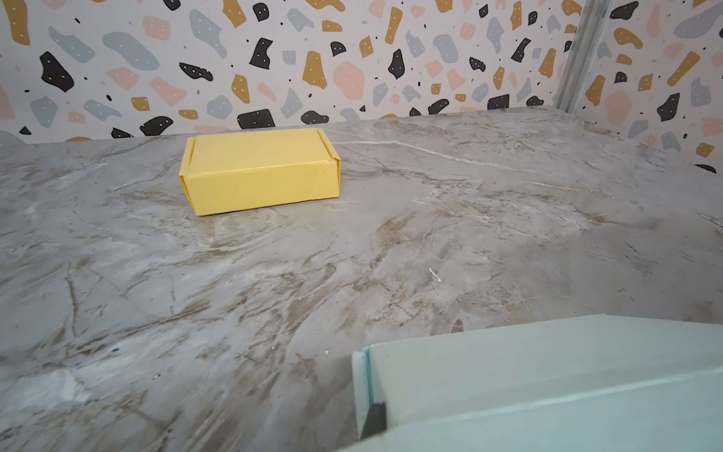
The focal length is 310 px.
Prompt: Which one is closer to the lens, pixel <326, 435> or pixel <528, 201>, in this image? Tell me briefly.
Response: Of pixel <528, 201> and pixel <326, 435>, the one nearer the lens is pixel <326, 435>.

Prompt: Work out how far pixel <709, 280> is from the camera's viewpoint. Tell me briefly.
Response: The camera is separated from pixel <709, 280> by 25.0 centimeters.

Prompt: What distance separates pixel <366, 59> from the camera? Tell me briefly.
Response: Pixel <366, 59> sits 57.1 centimeters from the camera.

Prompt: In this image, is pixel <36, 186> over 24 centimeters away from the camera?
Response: Yes

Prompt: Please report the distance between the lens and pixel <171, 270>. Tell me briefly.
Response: From the viewpoint of this photo, pixel <171, 270> is 27.4 centimeters away.

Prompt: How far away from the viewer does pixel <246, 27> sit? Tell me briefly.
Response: From where the picture was taken, pixel <246, 27> is about 50.6 centimeters away.

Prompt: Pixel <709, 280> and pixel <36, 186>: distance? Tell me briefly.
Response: The distance from pixel <709, 280> to pixel <36, 186> is 69.6 centimeters.

